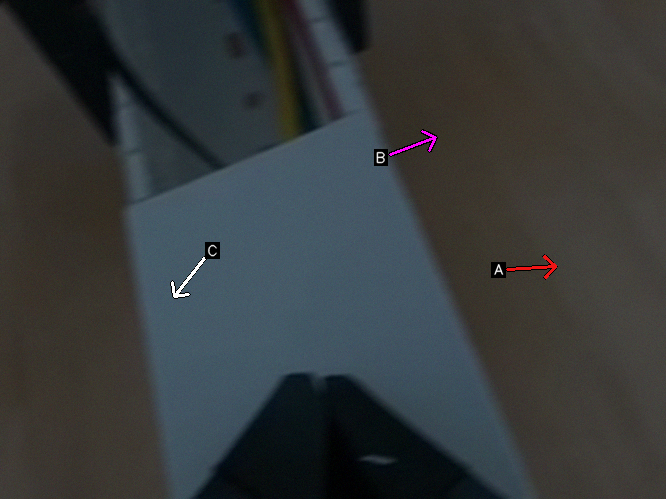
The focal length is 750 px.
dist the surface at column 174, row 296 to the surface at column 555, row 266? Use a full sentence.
The real-world distance between the surface at column 174, row 296 and the surface at column 555, row 266 is approximately 8.1 cm.
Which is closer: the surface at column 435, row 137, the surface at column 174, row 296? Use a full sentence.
Comparing the surface at column 435, row 137 with the surface at column 174, row 296, the nearer to the camera is the surface at column 174, row 296.
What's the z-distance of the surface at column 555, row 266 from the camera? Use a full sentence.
From where the picture was taken, the surface at column 555, row 266 is about 16.0 cm away.
